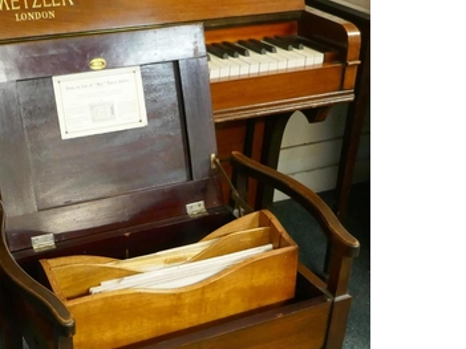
Question: Can you tell how far the framed paper document is from the camera? Round it. Spell it out.
Answer: two hundred eleven centimetres

Question: Check the length of the framed paper document. Round it. Spell it out.
Answer: eighteen centimetres

Question: The sheet music at (179, 272) — real length? Round it. Spell it out.
Answer: thirty-five centimetres

Question: In this picture, how far from the camera is the sheet music at (179, 272)? Round it. Spell it out.
Answer: one hundred ninety-two centimetres

Question: How far does the camera sit from the open stool lid? Round it. Spell it out.
Answer: two hundred twelve centimetres

